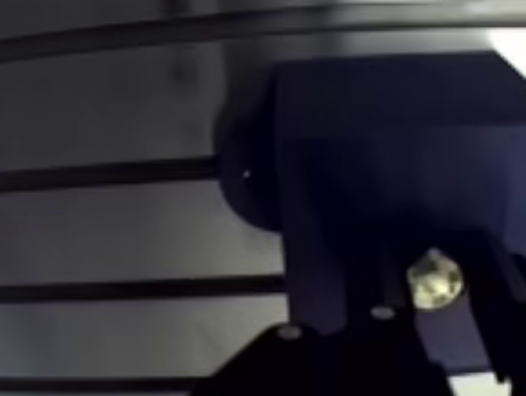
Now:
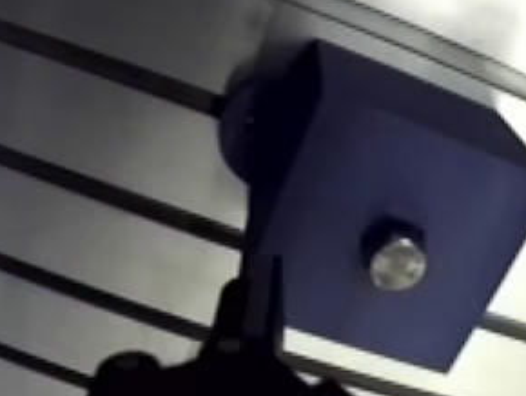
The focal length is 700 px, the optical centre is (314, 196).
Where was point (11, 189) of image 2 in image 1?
[48, 320]
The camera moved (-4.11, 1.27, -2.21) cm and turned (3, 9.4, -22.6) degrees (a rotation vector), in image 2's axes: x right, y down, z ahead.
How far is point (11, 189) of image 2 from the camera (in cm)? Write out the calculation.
Match in image 1: (48, 320)
Lens distortion: too large to triangulate
Depth ≈ 26.9 cm
